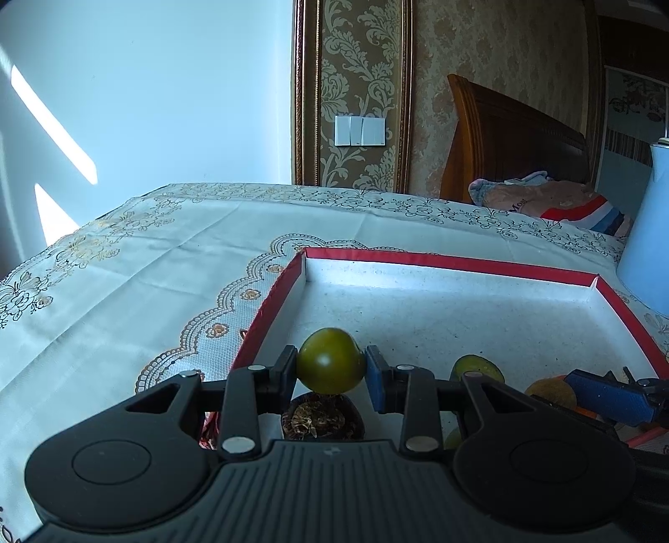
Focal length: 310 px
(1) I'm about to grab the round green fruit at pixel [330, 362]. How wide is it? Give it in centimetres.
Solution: approximately 3.1 centimetres
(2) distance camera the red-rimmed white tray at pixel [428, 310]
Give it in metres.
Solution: approximately 0.252 metres
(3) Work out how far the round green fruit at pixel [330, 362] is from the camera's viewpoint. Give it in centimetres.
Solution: approximately 13.4 centimetres
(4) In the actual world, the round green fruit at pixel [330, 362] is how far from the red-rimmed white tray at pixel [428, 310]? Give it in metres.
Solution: approximately 0.143 metres
